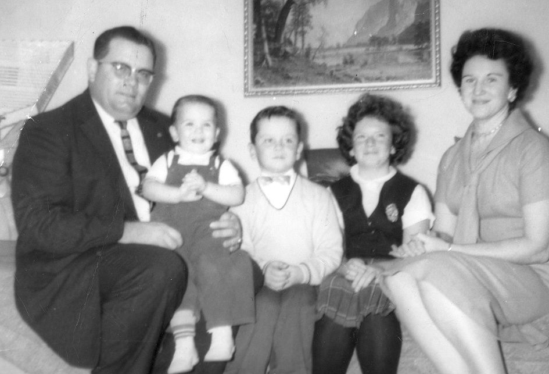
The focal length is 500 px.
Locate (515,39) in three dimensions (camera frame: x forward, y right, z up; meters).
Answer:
(1.89, 0.91, 0.55)

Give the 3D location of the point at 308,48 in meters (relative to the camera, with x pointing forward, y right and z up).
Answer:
(2.68, 0.18, 0.74)

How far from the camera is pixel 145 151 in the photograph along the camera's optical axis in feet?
6.78

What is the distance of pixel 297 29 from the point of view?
2684 mm

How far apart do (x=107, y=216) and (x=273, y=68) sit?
4.24 ft

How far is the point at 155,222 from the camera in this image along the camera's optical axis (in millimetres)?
1820

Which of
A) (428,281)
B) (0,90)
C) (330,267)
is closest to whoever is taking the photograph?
(428,281)

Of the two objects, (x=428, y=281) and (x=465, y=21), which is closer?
(x=428, y=281)

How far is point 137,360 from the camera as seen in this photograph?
5.20 ft

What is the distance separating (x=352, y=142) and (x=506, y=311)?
0.95 metres

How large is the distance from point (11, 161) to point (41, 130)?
2.36 ft

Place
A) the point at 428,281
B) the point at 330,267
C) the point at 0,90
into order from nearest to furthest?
the point at 428,281 → the point at 330,267 → the point at 0,90

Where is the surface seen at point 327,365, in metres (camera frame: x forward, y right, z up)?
(1.66, 0.18, -0.59)

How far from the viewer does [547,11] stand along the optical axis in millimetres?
2471

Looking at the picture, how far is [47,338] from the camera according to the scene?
1.69m

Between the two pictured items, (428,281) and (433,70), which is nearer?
(428,281)

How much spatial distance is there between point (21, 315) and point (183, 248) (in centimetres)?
59

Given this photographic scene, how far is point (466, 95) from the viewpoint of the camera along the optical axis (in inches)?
74.0

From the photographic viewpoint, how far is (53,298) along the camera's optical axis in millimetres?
1704

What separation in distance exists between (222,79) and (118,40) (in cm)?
85

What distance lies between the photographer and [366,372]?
5.47 ft

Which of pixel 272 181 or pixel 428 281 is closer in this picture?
pixel 428 281

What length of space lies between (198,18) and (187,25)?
0.07m
